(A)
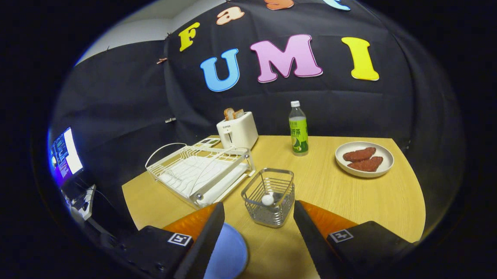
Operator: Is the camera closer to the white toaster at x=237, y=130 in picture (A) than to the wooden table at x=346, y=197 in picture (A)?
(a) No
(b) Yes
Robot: (a) No
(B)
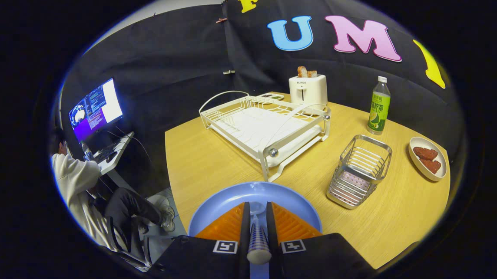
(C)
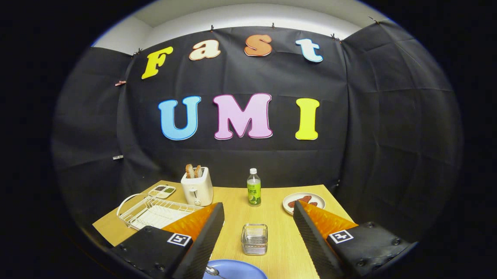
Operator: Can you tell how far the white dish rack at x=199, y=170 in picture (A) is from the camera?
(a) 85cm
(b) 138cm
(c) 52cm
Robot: (c) 52cm
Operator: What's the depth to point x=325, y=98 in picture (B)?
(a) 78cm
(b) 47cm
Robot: (b) 47cm
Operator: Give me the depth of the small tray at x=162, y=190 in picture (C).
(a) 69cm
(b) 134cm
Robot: (a) 69cm
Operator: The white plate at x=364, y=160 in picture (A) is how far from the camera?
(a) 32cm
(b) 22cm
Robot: (a) 32cm
